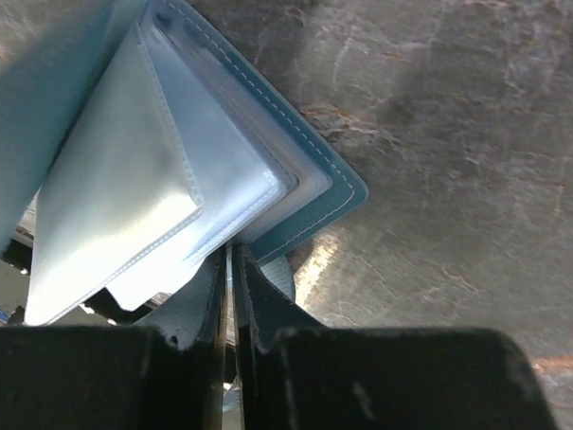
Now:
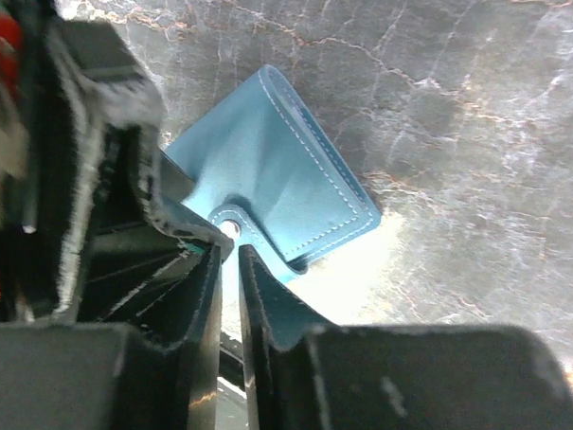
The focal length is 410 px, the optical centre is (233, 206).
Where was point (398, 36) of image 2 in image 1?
out of view
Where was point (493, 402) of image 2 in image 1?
on the gripper
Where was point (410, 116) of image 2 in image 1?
[358, 14]
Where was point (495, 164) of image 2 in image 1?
[492, 80]
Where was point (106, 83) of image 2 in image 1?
moved
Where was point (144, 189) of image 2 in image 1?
moved
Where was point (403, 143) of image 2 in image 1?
[352, 58]
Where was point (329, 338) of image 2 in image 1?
on the gripper
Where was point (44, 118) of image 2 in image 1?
moved
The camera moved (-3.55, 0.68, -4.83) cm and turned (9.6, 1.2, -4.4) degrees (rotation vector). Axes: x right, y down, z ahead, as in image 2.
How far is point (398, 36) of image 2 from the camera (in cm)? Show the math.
Same point in image 1: out of view, so can't triangulate
Depth ≈ 14.5 cm
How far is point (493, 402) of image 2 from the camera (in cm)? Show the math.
Same point in image 1: it moves with the camera, so can't triangulate
Depth ≈ 3.0 cm
